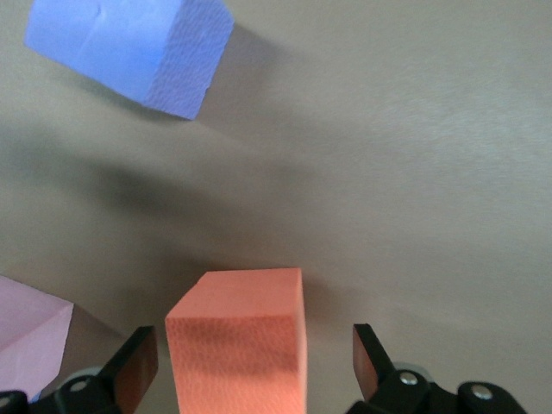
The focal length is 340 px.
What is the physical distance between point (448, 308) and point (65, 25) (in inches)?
9.21

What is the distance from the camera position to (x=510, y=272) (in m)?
0.18

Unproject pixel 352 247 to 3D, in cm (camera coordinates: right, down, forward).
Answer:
(4.3, 2.2, 19.3)

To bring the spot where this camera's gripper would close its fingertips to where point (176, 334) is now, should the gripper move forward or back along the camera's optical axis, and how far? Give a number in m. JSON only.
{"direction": "back", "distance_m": 0.018}

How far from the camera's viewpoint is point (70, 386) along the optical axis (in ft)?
0.33

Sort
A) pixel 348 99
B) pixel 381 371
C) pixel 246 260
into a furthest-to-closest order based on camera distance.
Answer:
pixel 246 260, pixel 348 99, pixel 381 371

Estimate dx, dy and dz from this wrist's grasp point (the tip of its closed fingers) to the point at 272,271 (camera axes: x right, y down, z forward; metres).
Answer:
(0.008, -0.023, 0.033)

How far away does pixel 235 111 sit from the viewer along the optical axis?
0.19 m

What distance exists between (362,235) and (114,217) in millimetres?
152

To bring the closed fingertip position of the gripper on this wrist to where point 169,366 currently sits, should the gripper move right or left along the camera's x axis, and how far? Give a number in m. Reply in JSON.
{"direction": "left", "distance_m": 0.061}

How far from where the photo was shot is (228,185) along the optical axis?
0.20m

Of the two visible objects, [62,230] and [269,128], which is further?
[62,230]

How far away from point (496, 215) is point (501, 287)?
0.138 ft

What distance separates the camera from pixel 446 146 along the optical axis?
0.18 meters

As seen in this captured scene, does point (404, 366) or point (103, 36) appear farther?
point (404, 366)

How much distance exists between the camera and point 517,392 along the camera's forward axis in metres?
0.20

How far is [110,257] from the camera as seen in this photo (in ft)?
0.70

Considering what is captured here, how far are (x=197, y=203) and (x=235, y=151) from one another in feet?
0.13

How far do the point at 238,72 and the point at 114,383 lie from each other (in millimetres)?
157

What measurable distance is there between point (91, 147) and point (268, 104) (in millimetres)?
111

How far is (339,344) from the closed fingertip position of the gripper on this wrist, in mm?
67

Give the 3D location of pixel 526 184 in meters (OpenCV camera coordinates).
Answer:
(0.132, -0.013, 0.176)

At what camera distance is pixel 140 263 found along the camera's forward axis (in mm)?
211

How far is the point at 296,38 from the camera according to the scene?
0.18 metres

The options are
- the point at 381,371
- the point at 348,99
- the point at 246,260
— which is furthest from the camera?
the point at 246,260

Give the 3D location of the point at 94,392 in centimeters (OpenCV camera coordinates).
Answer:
(-5.5, 5.5, 9.9)
